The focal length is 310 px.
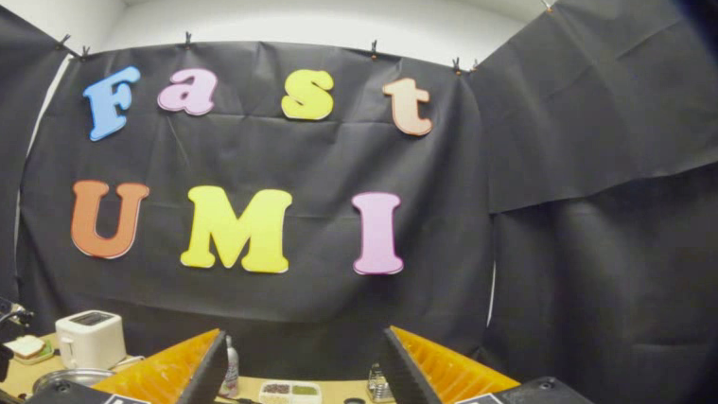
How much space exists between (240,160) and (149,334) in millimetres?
792

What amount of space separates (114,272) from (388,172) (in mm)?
1069

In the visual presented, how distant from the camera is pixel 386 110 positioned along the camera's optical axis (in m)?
1.17

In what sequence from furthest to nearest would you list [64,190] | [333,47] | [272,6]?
[272,6], [333,47], [64,190]

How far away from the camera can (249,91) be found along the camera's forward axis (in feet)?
3.59

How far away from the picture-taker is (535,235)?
2.806ft

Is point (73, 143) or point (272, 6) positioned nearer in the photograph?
point (73, 143)

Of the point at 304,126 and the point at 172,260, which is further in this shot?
the point at 304,126

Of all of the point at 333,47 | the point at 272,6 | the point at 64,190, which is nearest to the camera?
the point at 64,190

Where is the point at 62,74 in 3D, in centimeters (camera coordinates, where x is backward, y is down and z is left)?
(-85.5, -81.6, 146.5)

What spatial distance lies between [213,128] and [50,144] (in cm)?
81.2

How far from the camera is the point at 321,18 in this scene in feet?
5.63

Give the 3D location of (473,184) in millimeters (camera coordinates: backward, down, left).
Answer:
(-1113, -80, -444)

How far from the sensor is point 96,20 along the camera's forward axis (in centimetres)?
134.3

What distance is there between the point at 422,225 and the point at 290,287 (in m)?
0.51

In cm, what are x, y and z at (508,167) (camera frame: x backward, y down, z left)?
(-102.0, -14.4, -55.6)

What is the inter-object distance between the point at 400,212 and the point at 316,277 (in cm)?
37.9

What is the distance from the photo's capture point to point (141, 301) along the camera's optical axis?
0.79 metres

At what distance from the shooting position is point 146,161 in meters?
0.91

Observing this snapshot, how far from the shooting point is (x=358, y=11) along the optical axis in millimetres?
1793

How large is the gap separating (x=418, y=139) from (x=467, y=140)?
0.21 m

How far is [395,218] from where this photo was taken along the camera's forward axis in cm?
104.5

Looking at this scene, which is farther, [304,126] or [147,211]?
[304,126]
